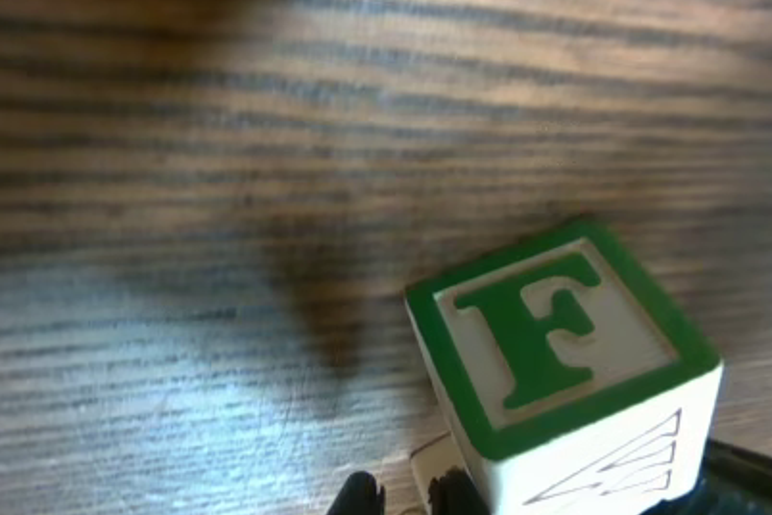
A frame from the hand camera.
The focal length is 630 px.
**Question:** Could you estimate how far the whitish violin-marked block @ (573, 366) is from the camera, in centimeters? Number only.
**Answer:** 7

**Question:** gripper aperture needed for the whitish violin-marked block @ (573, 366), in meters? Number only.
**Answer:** 0.03

